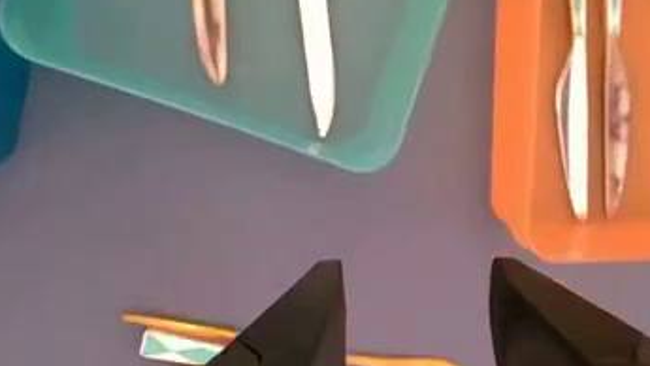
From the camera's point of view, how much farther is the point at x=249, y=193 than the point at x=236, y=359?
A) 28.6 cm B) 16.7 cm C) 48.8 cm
A
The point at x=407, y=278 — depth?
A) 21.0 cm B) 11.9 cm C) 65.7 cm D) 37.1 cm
D
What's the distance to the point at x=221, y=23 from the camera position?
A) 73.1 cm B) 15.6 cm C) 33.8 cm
C
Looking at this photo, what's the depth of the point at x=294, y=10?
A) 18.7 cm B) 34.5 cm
B
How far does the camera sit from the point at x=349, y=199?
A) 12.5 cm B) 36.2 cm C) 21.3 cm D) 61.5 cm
B
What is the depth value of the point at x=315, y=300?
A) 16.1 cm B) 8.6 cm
B
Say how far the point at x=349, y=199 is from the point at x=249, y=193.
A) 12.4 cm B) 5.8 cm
B
